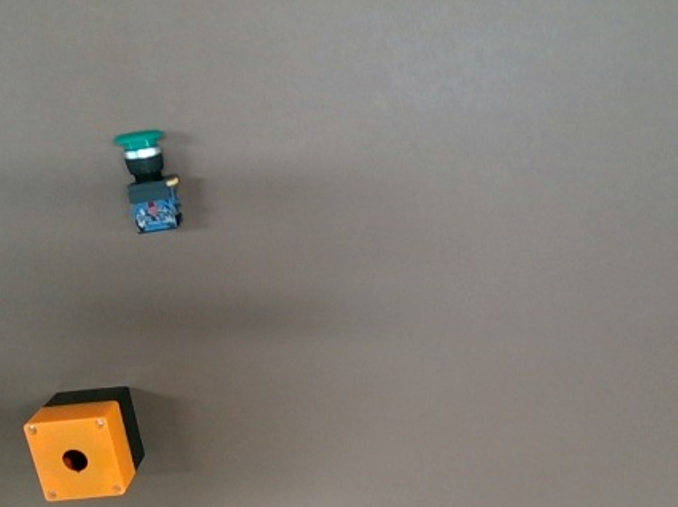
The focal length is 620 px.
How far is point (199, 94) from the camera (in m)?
0.492
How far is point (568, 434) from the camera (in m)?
0.602
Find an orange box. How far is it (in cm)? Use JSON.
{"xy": [85, 444], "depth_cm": 52.3}
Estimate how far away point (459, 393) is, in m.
0.585
